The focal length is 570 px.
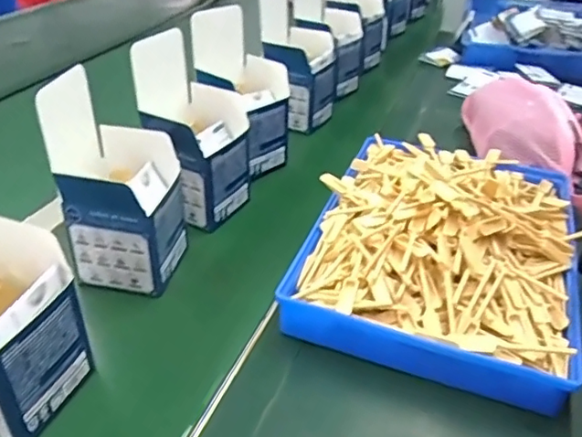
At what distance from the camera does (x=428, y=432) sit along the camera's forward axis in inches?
15.79

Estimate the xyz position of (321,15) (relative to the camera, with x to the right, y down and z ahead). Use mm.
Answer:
(49, -331, 921)

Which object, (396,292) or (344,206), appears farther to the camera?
(344,206)

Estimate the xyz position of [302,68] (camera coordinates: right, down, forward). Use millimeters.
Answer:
(16, -199, 749)

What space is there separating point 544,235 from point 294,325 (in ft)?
0.796

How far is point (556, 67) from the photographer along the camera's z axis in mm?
966

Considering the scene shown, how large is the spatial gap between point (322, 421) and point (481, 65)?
0.771 metres

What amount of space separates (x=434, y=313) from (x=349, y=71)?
56.2 cm

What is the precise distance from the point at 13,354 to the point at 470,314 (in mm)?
328

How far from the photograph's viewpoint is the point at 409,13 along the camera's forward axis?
1.257 metres

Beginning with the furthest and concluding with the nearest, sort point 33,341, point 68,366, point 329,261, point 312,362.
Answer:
point 329,261 > point 312,362 > point 68,366 > point 33,341

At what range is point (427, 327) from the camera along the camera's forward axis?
0.445 metres

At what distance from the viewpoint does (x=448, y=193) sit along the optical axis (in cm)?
51.3

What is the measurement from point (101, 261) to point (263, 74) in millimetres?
321

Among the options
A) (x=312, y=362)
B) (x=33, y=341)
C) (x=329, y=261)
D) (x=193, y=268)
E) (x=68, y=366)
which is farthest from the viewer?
(x=193, y=268)

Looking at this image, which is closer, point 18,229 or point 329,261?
point 18,229

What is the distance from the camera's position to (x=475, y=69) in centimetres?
97.7

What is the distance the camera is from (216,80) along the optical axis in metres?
0.618

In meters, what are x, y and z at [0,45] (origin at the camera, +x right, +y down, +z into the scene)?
(-0.535, -0.319, 1.039)

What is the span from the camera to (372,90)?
1.019 meters

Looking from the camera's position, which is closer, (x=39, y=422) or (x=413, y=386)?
(x=39, y=422)

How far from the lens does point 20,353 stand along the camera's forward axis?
1.179ft

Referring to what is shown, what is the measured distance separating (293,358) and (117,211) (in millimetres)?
187
